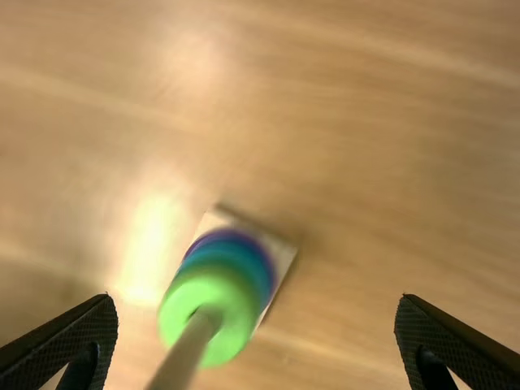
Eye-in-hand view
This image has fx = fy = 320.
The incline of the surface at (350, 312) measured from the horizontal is 0 deg.
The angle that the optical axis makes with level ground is 86 deg.
